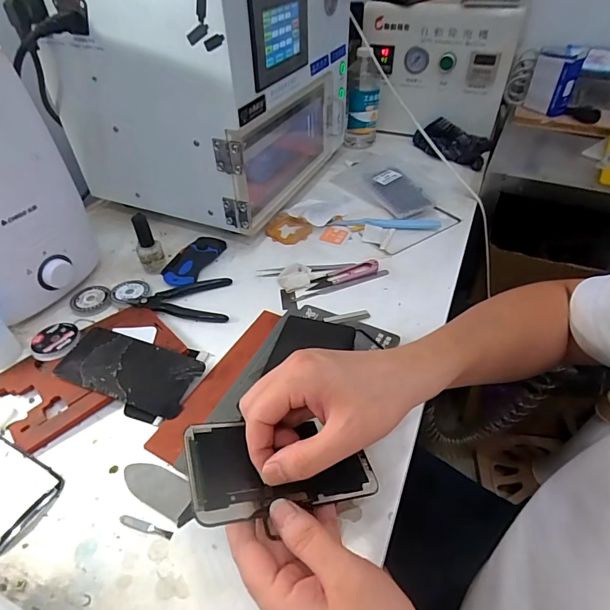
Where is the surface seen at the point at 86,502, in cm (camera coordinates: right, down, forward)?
(-17.6, 15.9, 32.4)

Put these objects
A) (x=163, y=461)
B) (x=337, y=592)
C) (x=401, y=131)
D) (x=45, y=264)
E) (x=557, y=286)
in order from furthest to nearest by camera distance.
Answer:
(x=401, y=131)
(x=45, y=264)
(x=557, y=286)
(x=163, y=461)
(x=337, y=592)

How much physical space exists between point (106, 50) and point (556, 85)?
0.689 metres

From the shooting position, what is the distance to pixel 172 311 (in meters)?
0.469

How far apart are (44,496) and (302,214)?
1.498 ft

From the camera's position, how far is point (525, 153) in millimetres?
709

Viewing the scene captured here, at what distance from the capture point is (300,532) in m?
0.233

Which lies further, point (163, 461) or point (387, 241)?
point (387, 241)

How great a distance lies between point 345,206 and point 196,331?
31.1 centimetres

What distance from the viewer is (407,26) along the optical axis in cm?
69.9

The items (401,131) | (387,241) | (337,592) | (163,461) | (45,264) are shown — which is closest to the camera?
(337,592)

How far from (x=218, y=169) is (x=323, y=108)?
258 mm

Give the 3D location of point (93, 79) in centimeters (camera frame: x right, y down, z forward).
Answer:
(-25.8, -27.6, 49.2)

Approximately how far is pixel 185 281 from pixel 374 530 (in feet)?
1.149

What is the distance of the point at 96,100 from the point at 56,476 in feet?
1.453

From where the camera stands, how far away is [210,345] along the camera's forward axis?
440 millimetres

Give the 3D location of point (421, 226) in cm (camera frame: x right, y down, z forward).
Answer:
(17.0, -11.5, 58.9)

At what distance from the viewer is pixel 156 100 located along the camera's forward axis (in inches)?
18.67

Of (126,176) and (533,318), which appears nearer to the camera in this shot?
(533,318)

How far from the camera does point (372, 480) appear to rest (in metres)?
0.310

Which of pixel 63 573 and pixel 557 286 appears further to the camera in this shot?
pixel 557 286

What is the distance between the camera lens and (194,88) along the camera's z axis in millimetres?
438

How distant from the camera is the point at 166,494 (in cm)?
32.6
